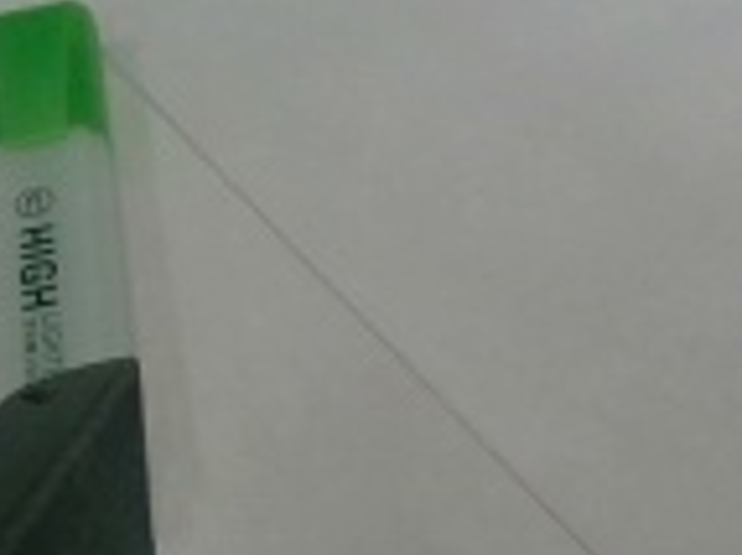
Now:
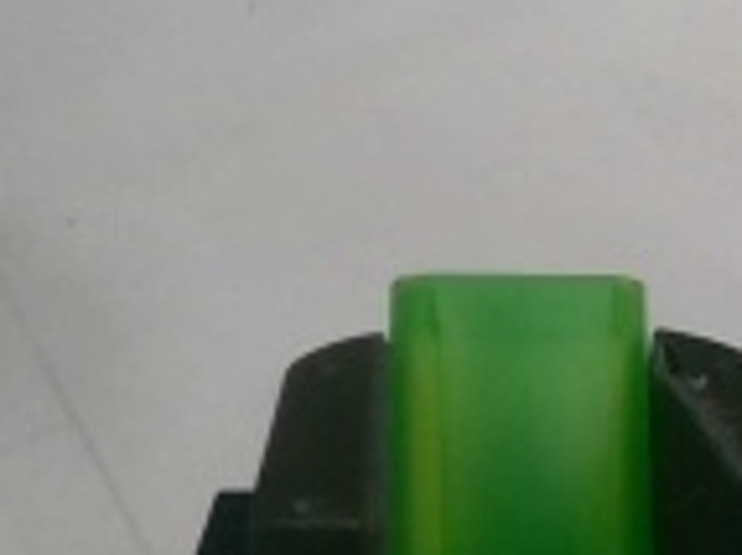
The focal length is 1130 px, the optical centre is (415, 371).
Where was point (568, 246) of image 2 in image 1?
out of view
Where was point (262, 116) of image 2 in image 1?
out of view
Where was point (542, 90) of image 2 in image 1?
out of view
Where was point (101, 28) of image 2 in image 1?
out of view
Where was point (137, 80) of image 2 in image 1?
out of view
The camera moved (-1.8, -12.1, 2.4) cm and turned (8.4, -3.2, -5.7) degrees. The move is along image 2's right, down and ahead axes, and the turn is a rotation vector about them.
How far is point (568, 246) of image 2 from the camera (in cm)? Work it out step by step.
Match in image 1: out of view, so can't triangulate
Estimated depth ~ 33.2 cm
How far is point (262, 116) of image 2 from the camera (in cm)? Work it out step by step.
Match in image 1: out of view, so can't triangulate
Estimated depth ~ 37.8 cm
